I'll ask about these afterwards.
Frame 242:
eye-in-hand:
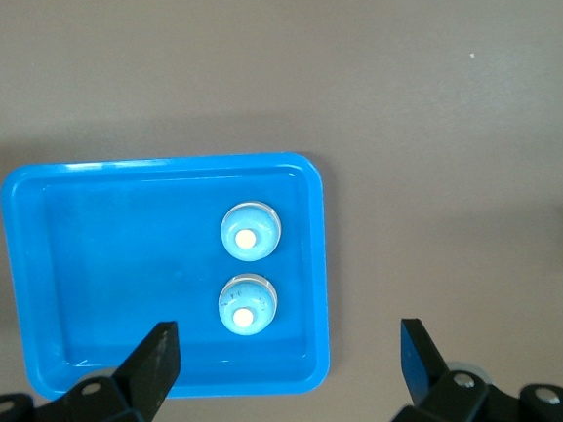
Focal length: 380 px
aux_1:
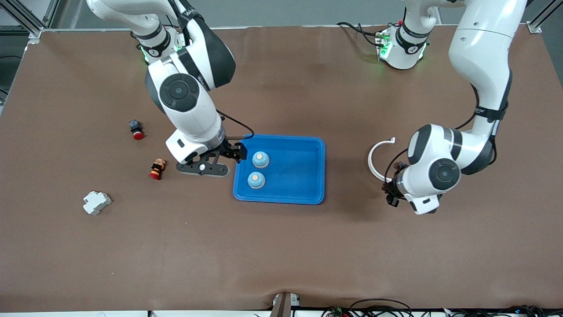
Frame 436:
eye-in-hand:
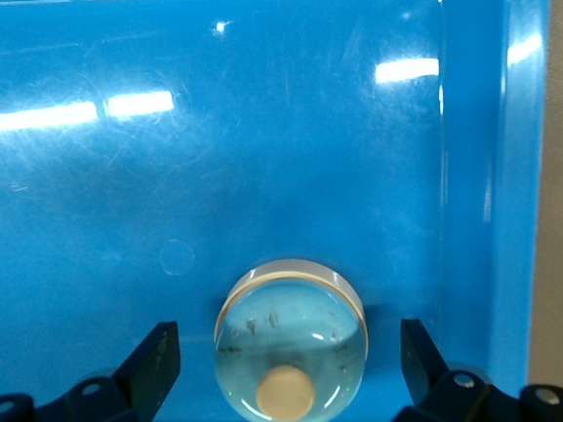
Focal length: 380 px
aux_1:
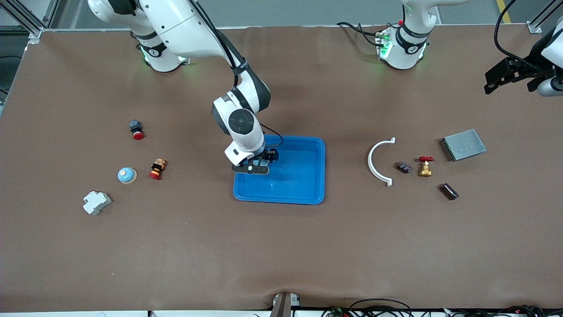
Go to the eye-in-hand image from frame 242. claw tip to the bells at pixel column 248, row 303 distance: 240 millimetres
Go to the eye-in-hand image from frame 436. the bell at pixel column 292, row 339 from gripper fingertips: 34 millimetres
